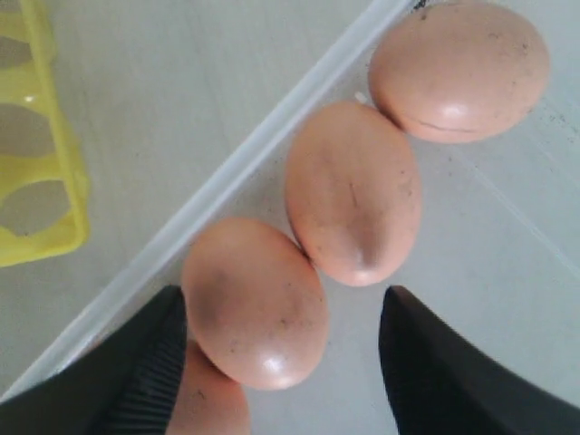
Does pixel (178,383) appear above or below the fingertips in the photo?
Below.

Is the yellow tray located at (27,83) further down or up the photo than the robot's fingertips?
Up.

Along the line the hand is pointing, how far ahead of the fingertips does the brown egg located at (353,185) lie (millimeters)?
About 17 mm.

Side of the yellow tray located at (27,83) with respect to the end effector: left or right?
Left.

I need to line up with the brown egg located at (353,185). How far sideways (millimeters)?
Right 19 mm.

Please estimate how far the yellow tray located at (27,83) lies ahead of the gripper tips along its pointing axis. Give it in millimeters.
About 60 mm.

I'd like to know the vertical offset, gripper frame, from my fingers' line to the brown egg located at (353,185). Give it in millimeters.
Up 32 mm.

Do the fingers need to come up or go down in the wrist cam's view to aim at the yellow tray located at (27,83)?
Up.

